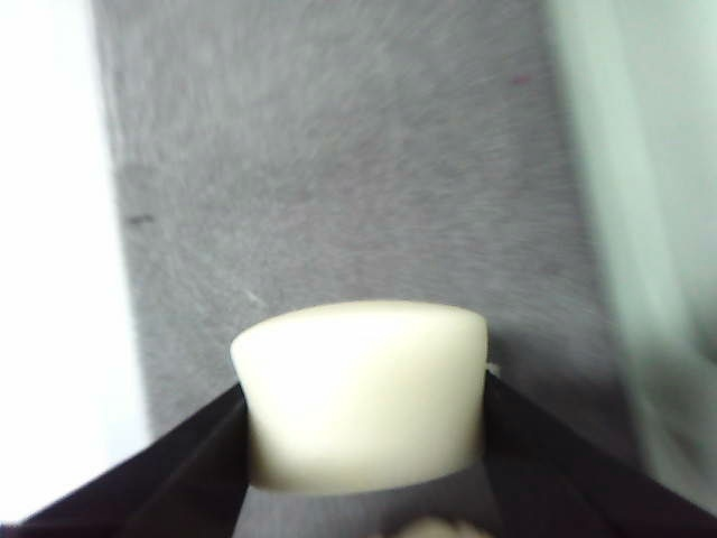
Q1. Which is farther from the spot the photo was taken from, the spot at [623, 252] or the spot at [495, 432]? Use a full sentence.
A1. Ranking the spot at [623, 252] and the spot at [495, 432] by depth, the farther comes out as the spot at [623, 252].

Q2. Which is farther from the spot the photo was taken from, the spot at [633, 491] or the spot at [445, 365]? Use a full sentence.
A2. Ranking the spot at [633, 491] and the spot at [445, 365] by depth, the farther comes out as the spot at [445, 365].

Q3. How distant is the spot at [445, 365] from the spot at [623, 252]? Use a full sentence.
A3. Between the spot at [623, 252] and the spot at [445, 365], the distance is 79 mm.

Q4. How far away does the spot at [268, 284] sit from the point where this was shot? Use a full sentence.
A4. The estimated depth of the spot at [268, 284] from the camera is 174 mm.

